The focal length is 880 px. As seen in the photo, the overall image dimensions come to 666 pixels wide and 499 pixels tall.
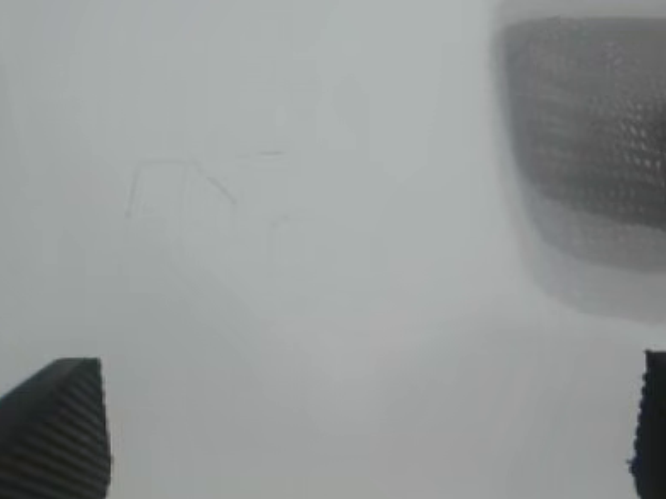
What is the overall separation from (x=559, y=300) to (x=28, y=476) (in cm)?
33.9

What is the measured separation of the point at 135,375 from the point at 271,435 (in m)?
0.066

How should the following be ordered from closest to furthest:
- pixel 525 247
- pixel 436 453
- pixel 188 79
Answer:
1. pixel 436 453
2. pixel 525 247
3. pixel 188 79

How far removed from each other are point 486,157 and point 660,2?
17.5 cm

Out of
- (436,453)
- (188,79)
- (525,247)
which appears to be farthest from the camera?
(188,79)

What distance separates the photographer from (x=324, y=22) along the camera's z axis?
52.1 cm

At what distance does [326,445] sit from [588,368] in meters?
0.120

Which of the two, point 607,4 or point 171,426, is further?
point 607,4

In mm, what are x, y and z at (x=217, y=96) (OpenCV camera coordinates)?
(-64, -85, 486)

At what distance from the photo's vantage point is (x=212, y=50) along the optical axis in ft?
1.665

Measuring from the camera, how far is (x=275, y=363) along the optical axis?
0.390 meters

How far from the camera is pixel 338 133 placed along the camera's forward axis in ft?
1.541

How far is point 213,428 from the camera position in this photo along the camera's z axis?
373mm

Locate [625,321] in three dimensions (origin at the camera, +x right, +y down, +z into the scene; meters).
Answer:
(0.134, 0.033, 0.399)

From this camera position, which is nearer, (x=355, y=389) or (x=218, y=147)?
(x=355, y=389)

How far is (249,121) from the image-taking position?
1.558 feet

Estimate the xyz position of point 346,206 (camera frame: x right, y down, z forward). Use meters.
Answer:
(0.007, -0.021, 0.440)

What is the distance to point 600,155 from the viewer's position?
45.8 cm

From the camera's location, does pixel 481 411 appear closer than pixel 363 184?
Yes

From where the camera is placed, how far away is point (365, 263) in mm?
421

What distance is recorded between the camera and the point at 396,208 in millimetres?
440

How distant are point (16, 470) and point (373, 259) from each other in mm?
332

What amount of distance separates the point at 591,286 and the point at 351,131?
151mm
